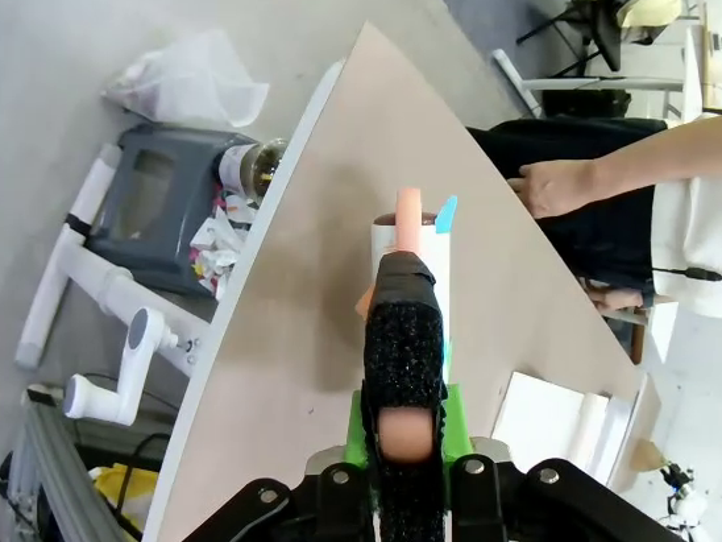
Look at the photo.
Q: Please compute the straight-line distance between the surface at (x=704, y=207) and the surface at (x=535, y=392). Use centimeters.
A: Around 40 cm.
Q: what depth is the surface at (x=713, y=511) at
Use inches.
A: Around 109 in.
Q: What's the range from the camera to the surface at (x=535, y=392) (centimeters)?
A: Around 47 cm.
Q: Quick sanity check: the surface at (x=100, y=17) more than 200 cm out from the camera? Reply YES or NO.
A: NO.
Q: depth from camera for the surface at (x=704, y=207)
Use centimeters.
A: Around 56 cm.
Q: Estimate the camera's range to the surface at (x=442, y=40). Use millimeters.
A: Around 1692 mm.
